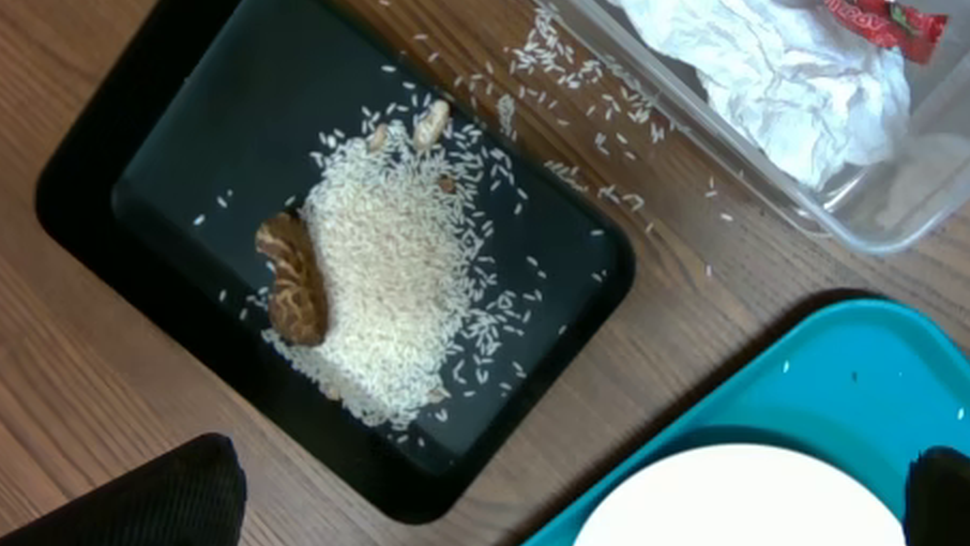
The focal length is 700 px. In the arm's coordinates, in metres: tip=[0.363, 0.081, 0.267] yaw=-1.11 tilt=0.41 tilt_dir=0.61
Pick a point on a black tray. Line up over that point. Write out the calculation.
Black tray: pixel (249, 73)
Going straight down, the gripper lands at: (613, 271)
Offset right in the picture ~ -0.198 m
Offset up in the picture ~ 0.104 m
Picture right, in the arm's axes = (cos(yaw), sin(yaw)) = (cos(-1.11), sin(-1.11)) = (0.445, -0.896)
Picture up, in the arm's axes = (-sin(yaw), cos(yaw)) = (0.896, 0.445)
Move = offset right * picture right + offset up * picture up = -0.198 * (0.445, -0.896) + 0.104 * (0.896, 0.445) = (0.005, 0.224) m
New position = tip + move = (0.363, 0.081) + (0.005, 0.224) = (0.368, 0.305) m
Distance to move = sqrt(0.005**2 + 0.224**2) = 0.224 m
Lined up to begin with (within 0.02 m)? 0.224 >= 0.02, so no
